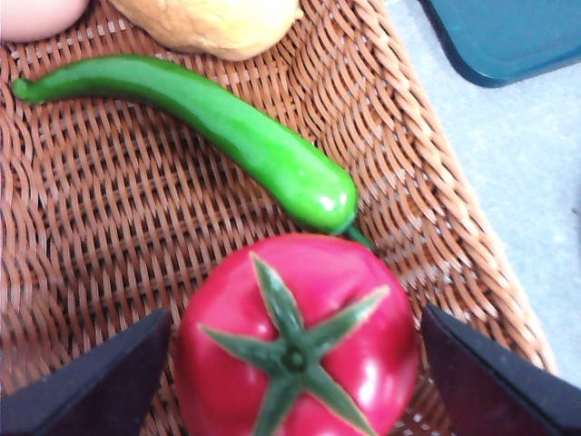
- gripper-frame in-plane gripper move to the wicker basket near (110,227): 3.4 inches to the left / 0.1 inches up
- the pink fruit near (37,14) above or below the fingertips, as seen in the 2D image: above
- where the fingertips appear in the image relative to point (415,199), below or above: below
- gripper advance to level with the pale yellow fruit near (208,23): 3.4 inches
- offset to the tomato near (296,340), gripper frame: 0.1 inches to the left / 0.1 inches down / 0.3 inches back
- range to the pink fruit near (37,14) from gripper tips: 6.8 inches
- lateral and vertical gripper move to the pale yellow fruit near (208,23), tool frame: 1.5 inches to the left / 3.4 inches up
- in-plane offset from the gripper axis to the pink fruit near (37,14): 4.5 inches to the left / 3.6 inches up
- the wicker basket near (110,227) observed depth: 7.4 inches
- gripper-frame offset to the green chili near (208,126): 1.5 inches to the left / 1.8 inches up / 2.9 inches forward
